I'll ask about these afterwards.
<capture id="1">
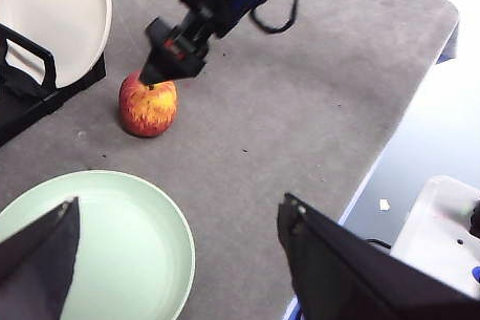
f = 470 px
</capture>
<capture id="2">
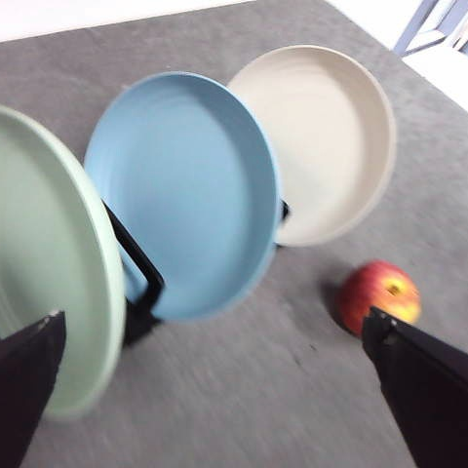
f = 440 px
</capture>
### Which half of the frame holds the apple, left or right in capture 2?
Right.

